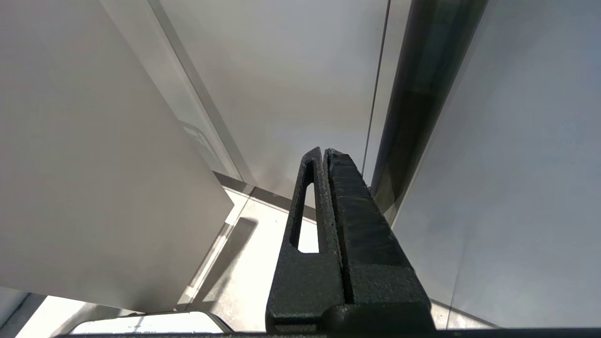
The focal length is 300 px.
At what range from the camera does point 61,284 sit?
1.279 feet

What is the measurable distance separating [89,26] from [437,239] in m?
0.50

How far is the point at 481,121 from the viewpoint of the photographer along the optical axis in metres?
0.23

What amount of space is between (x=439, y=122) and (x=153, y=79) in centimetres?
46.5

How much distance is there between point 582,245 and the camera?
0.30 meters

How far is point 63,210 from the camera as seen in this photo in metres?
0.36

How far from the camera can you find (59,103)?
1.037 ft

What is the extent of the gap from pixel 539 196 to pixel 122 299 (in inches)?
24.31

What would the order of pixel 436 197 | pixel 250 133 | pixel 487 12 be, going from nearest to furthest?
pixel 487 12 → pixel 436 197 → pixel 250 133

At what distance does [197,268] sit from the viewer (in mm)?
778

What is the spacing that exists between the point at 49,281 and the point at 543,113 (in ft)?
1.79

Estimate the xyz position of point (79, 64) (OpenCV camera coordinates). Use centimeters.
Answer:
(-24.0, -12.0, 32.2)

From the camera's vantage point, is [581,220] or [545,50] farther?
[581,220]

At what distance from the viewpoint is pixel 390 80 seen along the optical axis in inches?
13.19

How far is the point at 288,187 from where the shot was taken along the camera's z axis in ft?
2.26

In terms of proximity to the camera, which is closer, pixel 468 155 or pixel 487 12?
pixel 487 12

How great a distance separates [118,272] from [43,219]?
0.590 ft

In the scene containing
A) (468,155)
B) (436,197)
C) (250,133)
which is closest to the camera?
(468,155)

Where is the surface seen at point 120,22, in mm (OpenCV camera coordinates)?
(-254, -217, 418)

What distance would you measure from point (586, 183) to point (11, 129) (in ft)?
1.69

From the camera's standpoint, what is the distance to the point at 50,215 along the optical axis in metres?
0.34

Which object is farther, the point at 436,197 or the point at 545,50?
the point at 436,197

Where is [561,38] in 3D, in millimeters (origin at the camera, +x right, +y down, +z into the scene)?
(146, -75, 160)
